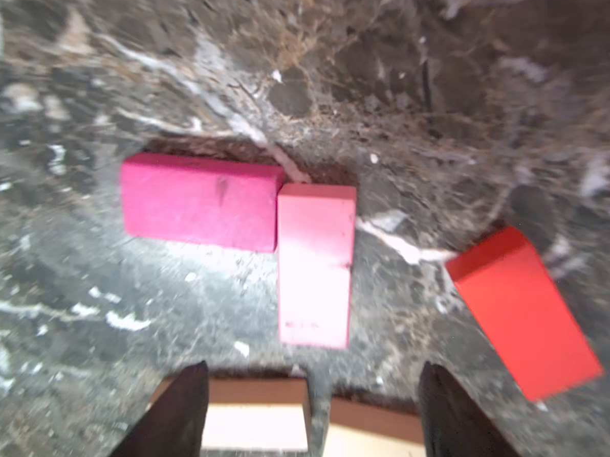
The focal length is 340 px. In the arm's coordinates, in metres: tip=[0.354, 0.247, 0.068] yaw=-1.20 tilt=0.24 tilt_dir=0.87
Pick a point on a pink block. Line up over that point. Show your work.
Pink block: at (316, 265)
Going straight down, the gripper lands at: (324, 295)
Error right in the picture ≈ -0.004 m
Error up in the picture ≈ 0.012 m
Picture right, in the arm's axes = (cos(yaw), sin(yaw)) = (cos(-1.20), sin(-1.20)) = (0.362, -0.932)
Picture up, in the arm's axes = (-sin(yaw), cos(yaw)) = (0.932, 0.362)
Move = error right · picture right + error up · picture up = -0.004 · (0.362, -0.932) + 0.012 · (0.932, 0.362) = (0.010, 0.008) m
Goal = tip + move = (0.354, 0.247) + (0.010, 0.008) = (0.364, 0.255) m
Distance to move = √(0.010² + 0.008²) = 0.013 m
Lined up before the move (within 0.02 m)? 0.013 < 0.02, so yes
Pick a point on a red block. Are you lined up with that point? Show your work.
Red block: at (523, 312)
Going straight down, the gripper lands at: (324, 295)
Error right in the picture ≈ 0.073 m
Error up in the picture ≈ -0.002 m
Picture right, in the arm's axes = (cos(yaw), sin(yaw)) = (cos(-1.20), sin(-1.20)) = (0.362, -0.932)
Picture up, in the arm's axes = (-sin(yaw), cos(yaw)) = (0.932, 0.362)
Move = error right · picture right + error up · picture up = 0.073 · (0.362, -0.932) + (-0.002) · (0.932, 0.362) = (0.025, -0.069) m
Goal = tip + move = (0.354, 0.247) + (0.025, -0.069) = (0.379, 0.178) m
Distance to move = √(0.025² + (-0.069)²) = 0.073 m
Lined up (within 0.02 m)? 0.073 ≥ 0.02, so no
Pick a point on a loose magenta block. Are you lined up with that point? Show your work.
Loose magenta block: at (198, 201)
Going straight down, the gripper lands at: (324, 295)
Error right in the picture ≈ -0.048 m
Error up in the picture ≈ 0.035 m
Picture right, in the arm's axes = (cos(yaw), sin(yaw)) = (cos(-1.20), sin(-1.20)) = (0.362, -0.932)
Picture up, in the arm's axes = (-sin(yaw), cos(yaw)) = (0.932, 0.362)
Move = error right · picture right + error up · picture up = -0.048 · (0.362, -0.932) + 0.035 · (0.932, 0.362) = (0.015, 0.057) m
Goal = tip + move = (0.354, 0.247) + (0.015, 0.057) = (0.369, 0.304) m
Distance to move = √(0.015² + 0.057²) = 0.059 m
Lined up (within 0.02 m)? 0.059 ≥ 0.02, so no
